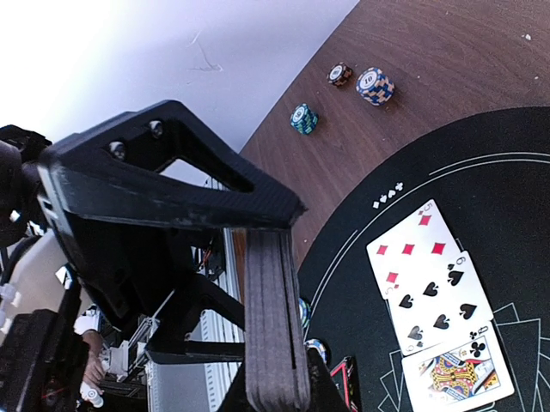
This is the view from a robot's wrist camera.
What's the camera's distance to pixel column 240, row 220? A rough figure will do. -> Approximately 3 inches
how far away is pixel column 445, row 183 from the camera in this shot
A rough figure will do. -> Approximately 9 inches
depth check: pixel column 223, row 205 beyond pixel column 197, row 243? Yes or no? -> No
